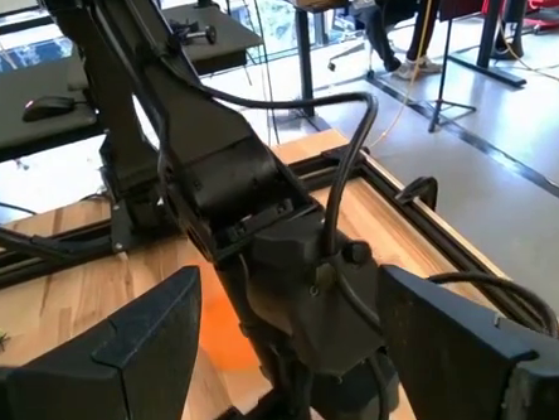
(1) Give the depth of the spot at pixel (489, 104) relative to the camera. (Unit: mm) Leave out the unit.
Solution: 2748
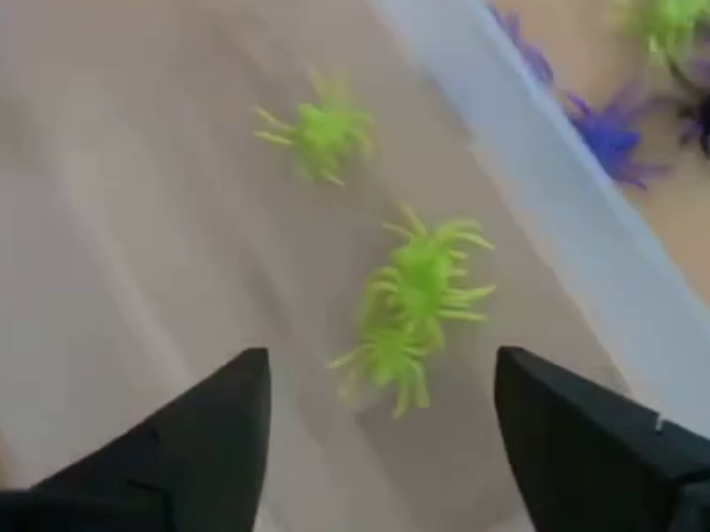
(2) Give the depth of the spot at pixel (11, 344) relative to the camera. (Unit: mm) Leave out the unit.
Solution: 193
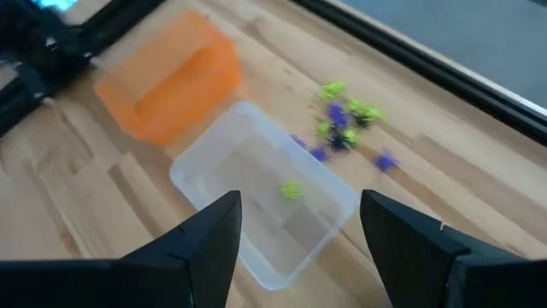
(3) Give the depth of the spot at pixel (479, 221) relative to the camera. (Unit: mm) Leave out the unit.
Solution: 298
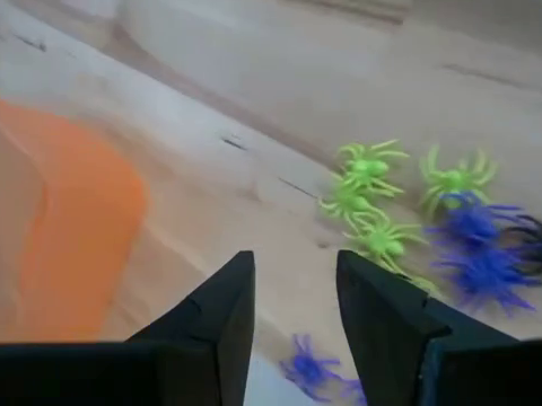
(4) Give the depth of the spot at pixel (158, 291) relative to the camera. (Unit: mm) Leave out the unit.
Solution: 233
